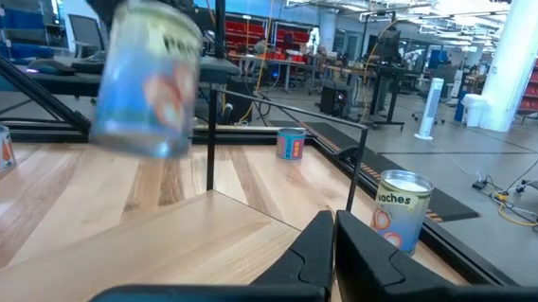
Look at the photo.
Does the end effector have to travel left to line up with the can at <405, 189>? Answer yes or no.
no
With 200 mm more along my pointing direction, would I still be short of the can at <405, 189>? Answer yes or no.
yes
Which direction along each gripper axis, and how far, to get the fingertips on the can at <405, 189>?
115 mm right; 97 mm down; 252 mm forward
